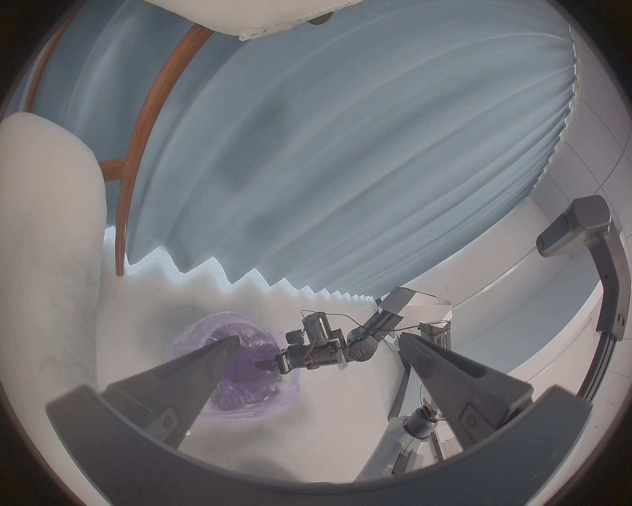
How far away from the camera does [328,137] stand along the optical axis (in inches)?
14.70

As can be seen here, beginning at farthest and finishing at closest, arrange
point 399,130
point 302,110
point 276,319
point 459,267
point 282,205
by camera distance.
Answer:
point 459,267 > point 276,319 > point 282,205 > point 399,130 > point 302,110

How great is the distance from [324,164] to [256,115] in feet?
0.719

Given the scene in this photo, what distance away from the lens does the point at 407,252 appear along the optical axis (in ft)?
3.594

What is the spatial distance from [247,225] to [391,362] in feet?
6.567

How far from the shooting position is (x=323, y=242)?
737mm

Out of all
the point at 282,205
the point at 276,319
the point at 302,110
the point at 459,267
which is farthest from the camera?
the point at 459,267

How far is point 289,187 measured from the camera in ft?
1.584

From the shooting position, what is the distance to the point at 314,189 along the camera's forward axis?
1.577 ft

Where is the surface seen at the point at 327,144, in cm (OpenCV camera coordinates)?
(2.6, -28.1, 38.9)

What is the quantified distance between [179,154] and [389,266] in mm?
1328

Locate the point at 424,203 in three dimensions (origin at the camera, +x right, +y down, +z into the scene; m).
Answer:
(0.466, -0.224, 0.652)

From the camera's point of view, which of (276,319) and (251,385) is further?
(276,319)

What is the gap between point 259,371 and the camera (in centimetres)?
36.4

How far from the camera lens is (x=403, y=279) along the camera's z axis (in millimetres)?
1839

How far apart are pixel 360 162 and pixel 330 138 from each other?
0.102m

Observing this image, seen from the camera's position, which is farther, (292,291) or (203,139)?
(292,291)

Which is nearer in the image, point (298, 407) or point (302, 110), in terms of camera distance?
point (302, 110)

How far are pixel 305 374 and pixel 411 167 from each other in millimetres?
1004

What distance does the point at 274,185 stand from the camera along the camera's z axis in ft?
1.510

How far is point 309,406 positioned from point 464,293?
2116 millimetres

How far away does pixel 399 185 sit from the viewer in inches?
21.63

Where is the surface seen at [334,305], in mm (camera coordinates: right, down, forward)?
(135, 406, 1315)
